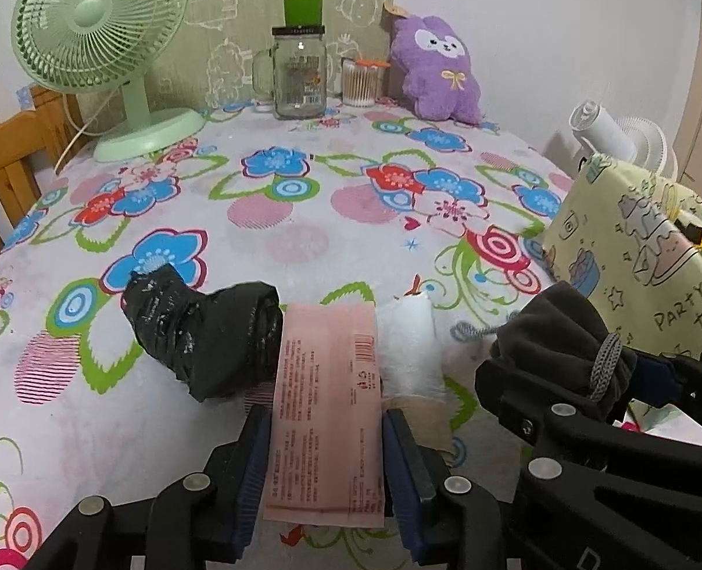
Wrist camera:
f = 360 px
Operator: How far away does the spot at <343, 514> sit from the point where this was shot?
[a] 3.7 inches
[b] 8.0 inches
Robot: [a] 3.7 inches
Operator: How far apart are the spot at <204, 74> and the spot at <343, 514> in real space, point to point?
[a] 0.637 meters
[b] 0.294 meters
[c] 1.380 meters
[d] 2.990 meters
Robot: [a] 0.637 meters
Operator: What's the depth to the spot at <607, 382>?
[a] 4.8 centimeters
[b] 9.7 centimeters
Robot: [b] 9.7 centimeters
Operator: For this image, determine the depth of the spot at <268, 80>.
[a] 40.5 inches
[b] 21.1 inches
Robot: [b] 21.1 inches
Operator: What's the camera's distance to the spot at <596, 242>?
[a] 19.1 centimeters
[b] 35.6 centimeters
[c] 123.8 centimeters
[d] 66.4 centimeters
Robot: [a] 19.1 centimeters
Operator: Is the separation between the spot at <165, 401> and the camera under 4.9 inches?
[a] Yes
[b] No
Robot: [b] No
